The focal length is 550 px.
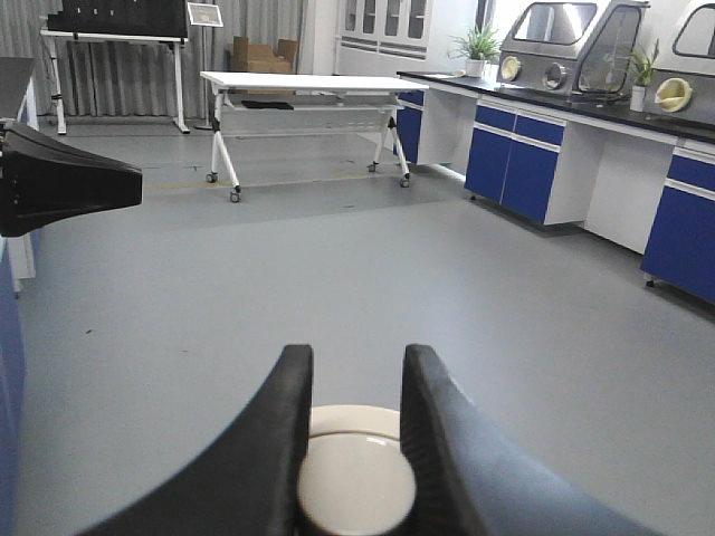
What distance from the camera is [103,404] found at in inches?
65.45

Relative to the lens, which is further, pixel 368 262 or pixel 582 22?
pixel 582 22

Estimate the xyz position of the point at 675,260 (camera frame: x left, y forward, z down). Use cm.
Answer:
(-147.3, 256.0, 5.5)

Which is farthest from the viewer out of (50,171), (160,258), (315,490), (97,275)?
(160,258)

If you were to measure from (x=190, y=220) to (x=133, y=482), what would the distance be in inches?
76.74

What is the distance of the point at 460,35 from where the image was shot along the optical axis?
4.599 meters

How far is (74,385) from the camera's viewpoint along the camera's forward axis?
1.738 m

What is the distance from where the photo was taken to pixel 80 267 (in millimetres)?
2515

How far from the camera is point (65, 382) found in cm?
174.7

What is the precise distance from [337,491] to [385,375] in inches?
72.90

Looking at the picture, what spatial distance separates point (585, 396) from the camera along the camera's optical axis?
1.858 meters

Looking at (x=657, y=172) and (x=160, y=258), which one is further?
(x=657, y=172)

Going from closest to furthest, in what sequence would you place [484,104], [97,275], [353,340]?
[353,340]
[97,275]
[484,104]

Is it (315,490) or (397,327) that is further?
(397,327)

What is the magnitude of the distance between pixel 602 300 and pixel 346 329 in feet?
4.046

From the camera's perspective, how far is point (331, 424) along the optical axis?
4.26 inches

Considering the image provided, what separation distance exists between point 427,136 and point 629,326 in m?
2.418

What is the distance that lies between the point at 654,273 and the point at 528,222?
3.119 ft

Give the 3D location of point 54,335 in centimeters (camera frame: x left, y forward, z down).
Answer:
(108.1, 198.9, 31.1)

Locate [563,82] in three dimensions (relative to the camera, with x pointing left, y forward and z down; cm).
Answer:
(-121.5, 324.3, -97.9)

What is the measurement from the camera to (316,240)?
2992mm

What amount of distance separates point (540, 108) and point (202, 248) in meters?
2.039

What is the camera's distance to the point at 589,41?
10.223 ft
